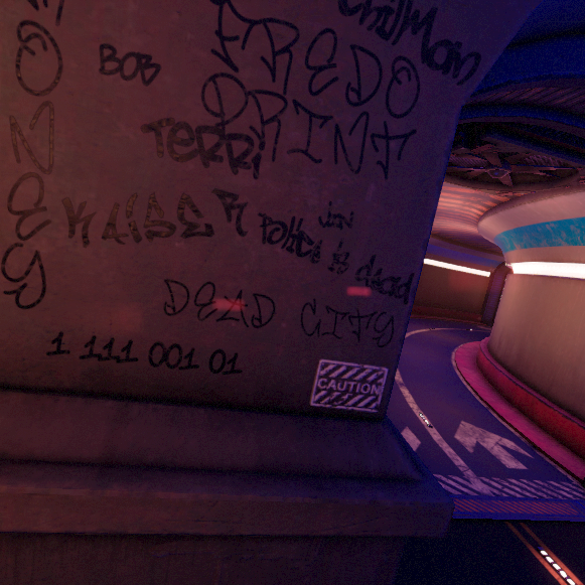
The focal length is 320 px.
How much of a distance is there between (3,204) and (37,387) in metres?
1.85

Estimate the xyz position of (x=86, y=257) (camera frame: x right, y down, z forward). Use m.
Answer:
(-2.06, -0.35, 3.30)

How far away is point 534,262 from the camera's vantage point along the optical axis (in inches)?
811

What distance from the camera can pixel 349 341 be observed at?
151 inches

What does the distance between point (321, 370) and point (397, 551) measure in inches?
97.9

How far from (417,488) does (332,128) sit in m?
4.16

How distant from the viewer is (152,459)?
3335 millimetres

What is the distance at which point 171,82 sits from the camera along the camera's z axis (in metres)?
3.14

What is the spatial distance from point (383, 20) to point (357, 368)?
375cm

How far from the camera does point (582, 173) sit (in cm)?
1074

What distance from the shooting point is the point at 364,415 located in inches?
159

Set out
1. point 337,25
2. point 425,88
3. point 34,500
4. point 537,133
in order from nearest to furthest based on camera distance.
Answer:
point 34,500 < point 337,25 < point 425,88 < point 537,133

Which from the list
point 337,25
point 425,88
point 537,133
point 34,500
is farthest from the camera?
point 537,133

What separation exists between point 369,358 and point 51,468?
3.42m

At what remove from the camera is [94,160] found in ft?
10.4

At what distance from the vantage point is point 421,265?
380 cm

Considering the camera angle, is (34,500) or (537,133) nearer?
(34,500)

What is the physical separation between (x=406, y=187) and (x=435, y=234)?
4193 centimetres

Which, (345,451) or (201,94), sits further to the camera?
(345,451)

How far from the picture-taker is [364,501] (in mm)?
3419

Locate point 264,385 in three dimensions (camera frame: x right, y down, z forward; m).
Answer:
(-0.33, 1.09, 3.78)

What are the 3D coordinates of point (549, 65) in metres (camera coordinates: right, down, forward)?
(5.03, -4.43, 6.21)

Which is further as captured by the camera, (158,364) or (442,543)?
(442,543)
